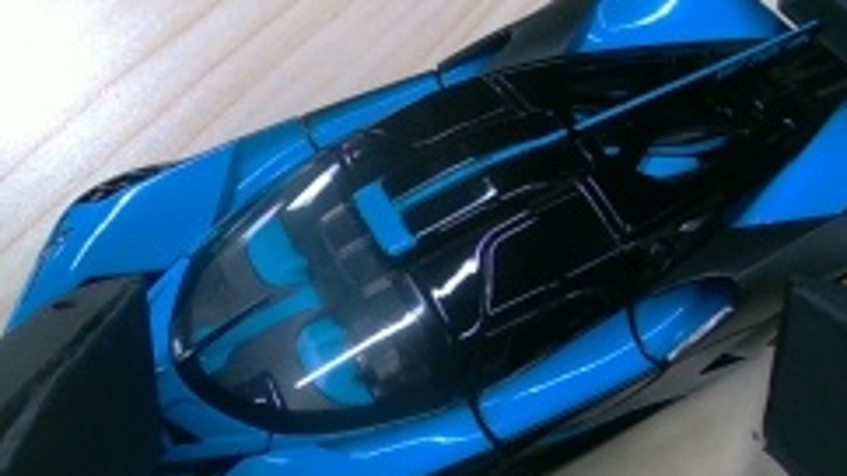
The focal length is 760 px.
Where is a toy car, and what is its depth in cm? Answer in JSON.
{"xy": [477, 260], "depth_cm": 9.8}
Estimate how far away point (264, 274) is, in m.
0.108
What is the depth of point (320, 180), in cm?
11.1
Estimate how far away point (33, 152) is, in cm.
15.3
